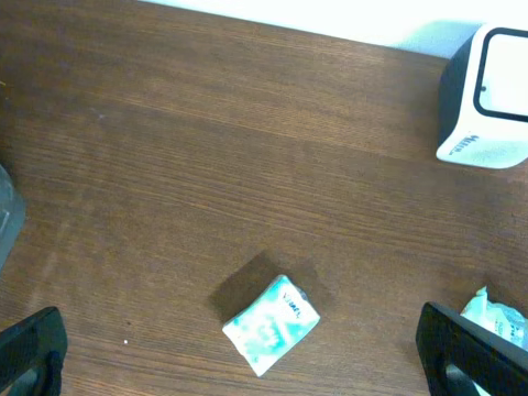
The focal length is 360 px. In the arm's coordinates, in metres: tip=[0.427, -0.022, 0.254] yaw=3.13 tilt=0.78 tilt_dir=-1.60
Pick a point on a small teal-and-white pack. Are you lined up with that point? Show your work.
Small teal-and-white pack: at (271, 326)
Going straight down, the gripper lands at: (235, 320)
Error right in the image ~ 0.031 m
Error up in the image ~ -0.005 m
Image right, in the arm's axes = (cos(yaw), sin(yaw)) = (cos(3.13), sin(3.13)) = (-1.000, 0.012)
Image up, in the arm's axes = (-sin(yaw), cos(yaw)) = (-0.012, -1.000)
Move = error right * image right + error up * image up = 0.031 * (-1.000, 0.012) + (-0.005) * (-0.012, -1.000) = (-0.031, 0.005) m
Goal = tip + move = (0.427, -0.022) + (-0.031, 0.005) = (0.396, -0.017) m
Length of the move = sqrt((-0.031)**2 + 0.005**2) = 0.031 m
Lined up (within 0.02 m)? 0.031 >= 0.02, so no
